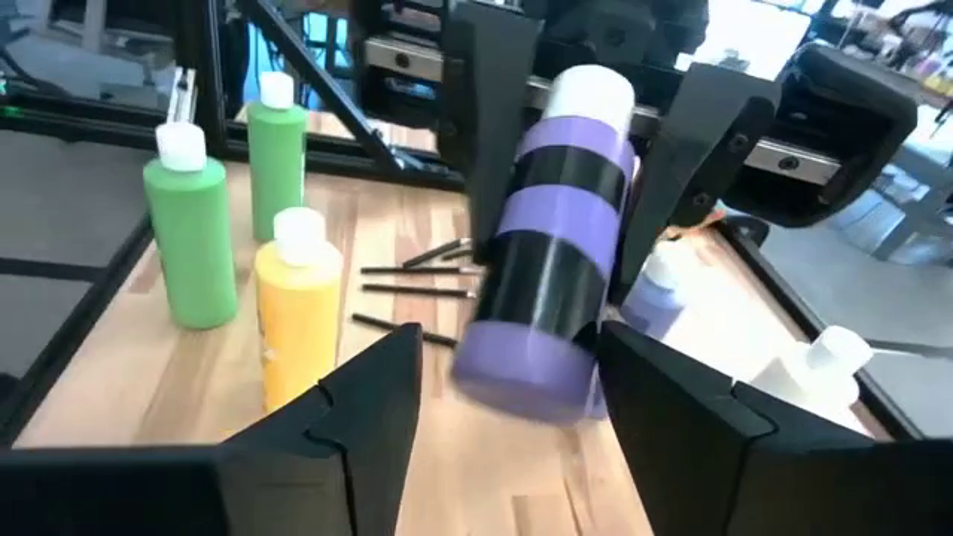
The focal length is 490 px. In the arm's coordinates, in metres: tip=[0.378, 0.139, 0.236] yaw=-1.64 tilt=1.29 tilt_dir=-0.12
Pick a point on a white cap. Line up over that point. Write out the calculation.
White cap: at (590, 91)
Where the gripper would land: (521, 347)
Gap right in the picture ~ 0.016 m
Gap up in the picture ~ 0.061 m
Picture right, in the arm's axes = (cos(yaw), sin(yaw)) = (cos(-1.64), sin(-1.64)) = (-0.069, -0.998)
Picture up, in the arm's axes = (-sin(yaw), cos(yaw)) = (0.998, -0.069)
Move = gap right * picture right + gap up * picture up = 0.016 * (-0.069, -0.998) + 0.061 * (0.998, -0.069) = (0.060, -0.020) m
Target = tip + move = (0.378, 0.139) + (0.060, -0.020) = (0.438, 0.119) m
Length of the move = sqrt(0.060**2 + (-0.020)**2) = 0.063 m
Already lined up (within 0.02 m)? 0.063 >= 0.02, so no
